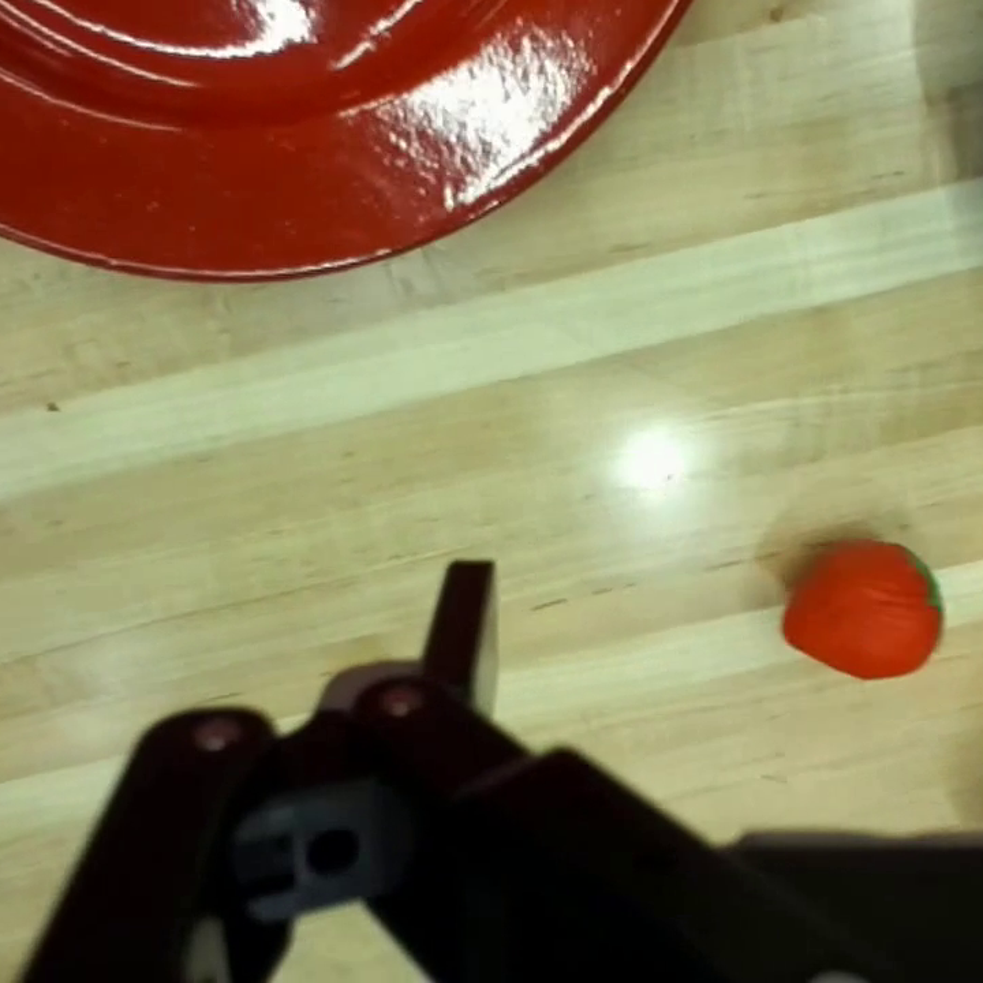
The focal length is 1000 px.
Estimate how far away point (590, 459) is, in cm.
31.6
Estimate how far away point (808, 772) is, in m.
0.388
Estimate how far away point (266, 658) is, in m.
0.342
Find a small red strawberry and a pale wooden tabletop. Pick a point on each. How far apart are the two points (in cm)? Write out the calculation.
Small red strawberry: at (866, 609), depth: about 30.8 cm
Pale wooden tabletop: at (260, 477), depth: about 31.0 cm
Difference in the image plane: about 19.1 cm
Depth difference = 31.0 - 30.8 = 0.2 cm
Total distance = sqrt(difference in the image plane^2 + depth difference^2) = sqrt(19.1^2 + 0.2^2) = 19.1 cm
